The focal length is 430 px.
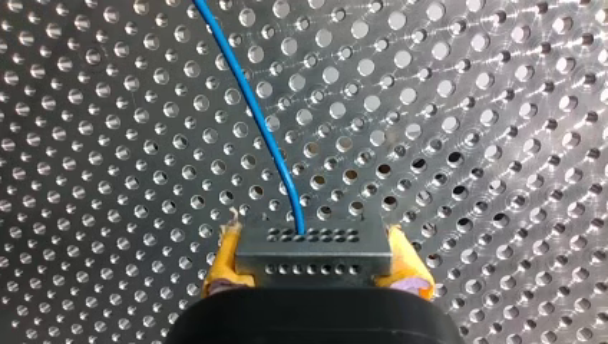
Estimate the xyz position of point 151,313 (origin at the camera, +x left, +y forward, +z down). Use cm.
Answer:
(10.9, 30.6, 9.1)

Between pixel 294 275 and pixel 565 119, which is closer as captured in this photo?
pixel 294 275

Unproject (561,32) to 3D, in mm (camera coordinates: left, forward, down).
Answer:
(-131, 221, -78)

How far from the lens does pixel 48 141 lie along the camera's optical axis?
0.929 ft

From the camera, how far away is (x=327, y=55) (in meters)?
0.242

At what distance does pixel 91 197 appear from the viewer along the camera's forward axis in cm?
28.9

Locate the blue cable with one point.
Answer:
[251,101]

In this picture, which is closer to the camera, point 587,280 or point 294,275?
point 294,275

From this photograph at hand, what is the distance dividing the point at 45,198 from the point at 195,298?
0.403 feet

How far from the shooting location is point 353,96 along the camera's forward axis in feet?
0.807

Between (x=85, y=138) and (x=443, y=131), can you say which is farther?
(x=85, y=138)

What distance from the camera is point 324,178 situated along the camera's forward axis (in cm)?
26.1

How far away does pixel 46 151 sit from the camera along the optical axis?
285 mm

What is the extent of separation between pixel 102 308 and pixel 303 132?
0.197 m

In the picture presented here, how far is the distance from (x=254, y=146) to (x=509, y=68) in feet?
0.486

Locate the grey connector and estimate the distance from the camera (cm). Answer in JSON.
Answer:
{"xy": [313, 248], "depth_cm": 11.4}

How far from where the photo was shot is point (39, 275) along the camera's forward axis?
1.027 feet

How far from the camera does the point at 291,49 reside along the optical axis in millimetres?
245
